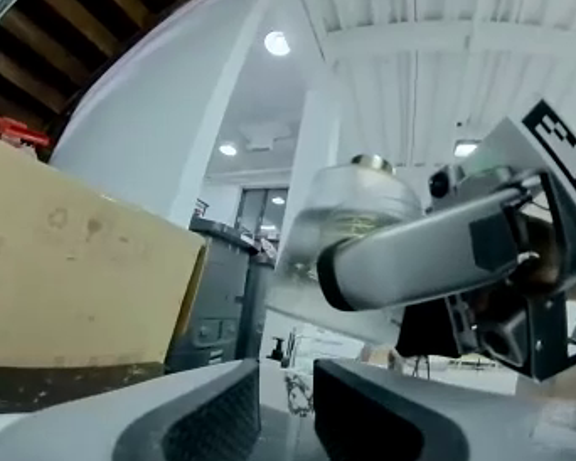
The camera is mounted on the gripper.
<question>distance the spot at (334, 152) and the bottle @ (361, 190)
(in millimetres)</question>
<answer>around 1827 mm</answer>
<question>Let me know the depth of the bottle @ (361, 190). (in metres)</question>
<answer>around 0.106 m</answer>
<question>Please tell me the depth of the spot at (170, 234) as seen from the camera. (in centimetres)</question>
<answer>around 51.9 cm</answer>
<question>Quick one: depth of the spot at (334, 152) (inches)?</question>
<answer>around 71.6 in</answer>
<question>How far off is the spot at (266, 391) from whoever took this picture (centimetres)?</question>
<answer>around 79.6 cm</answer>
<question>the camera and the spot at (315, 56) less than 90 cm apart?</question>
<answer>no</answer>
